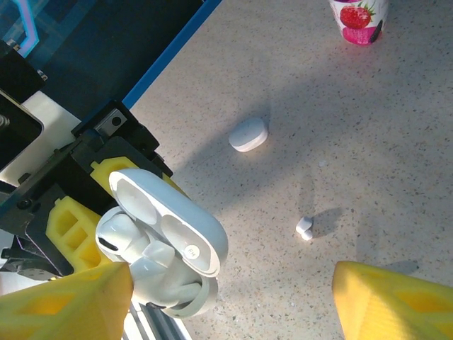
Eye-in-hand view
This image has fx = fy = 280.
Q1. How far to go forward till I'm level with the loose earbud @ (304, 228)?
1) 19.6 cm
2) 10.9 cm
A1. 1) 19.6 cm

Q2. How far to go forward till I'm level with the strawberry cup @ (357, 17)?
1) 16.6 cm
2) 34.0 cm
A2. 2) 34.0 cm

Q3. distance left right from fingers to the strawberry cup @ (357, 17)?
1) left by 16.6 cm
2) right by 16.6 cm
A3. 2) right by 16.6 cm

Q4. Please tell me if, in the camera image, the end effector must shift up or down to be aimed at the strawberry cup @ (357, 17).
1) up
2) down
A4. 1) up

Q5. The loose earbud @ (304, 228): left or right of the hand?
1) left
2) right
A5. 2) right

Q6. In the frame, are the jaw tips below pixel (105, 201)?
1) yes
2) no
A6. 1) yes

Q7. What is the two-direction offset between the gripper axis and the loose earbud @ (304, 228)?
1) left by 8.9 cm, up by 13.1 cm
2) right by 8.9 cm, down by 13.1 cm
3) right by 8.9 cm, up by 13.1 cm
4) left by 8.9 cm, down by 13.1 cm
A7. 2) right by 8.9 cm, down by 13.1 cm

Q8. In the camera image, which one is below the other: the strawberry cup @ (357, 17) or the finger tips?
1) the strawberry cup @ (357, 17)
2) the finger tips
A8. 2) the finger tips

